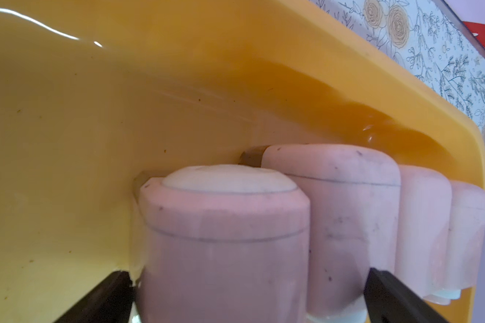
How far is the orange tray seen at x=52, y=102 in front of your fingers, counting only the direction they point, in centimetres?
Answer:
4.6 centimetres
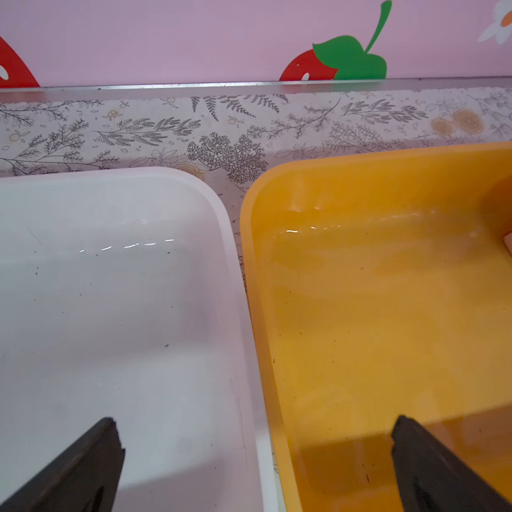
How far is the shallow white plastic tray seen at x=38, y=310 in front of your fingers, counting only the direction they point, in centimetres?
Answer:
12.5 centimetres
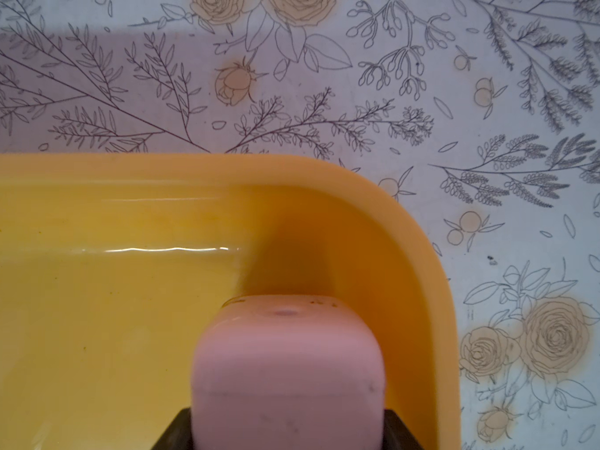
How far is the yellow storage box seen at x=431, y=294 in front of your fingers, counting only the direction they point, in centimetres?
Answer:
1.0 centimetres
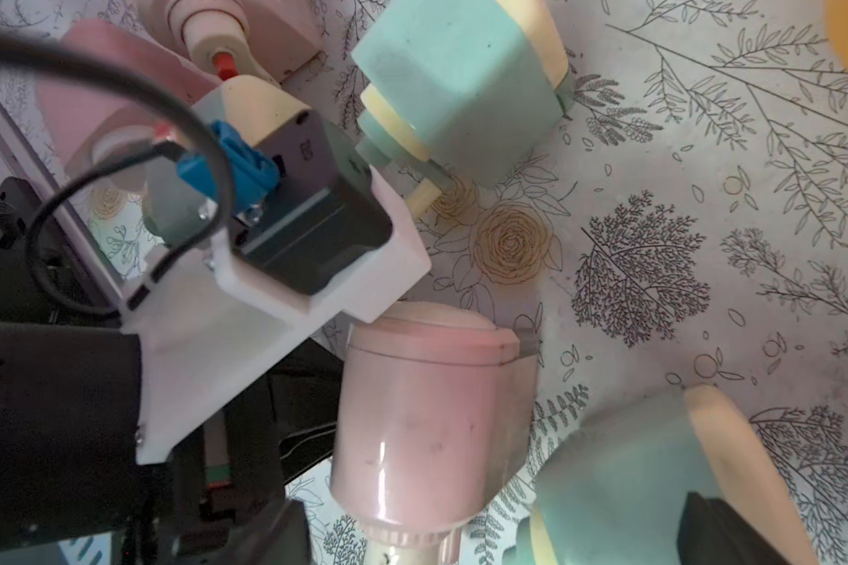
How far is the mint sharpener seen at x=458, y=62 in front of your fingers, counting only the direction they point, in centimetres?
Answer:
11.6 centimetres
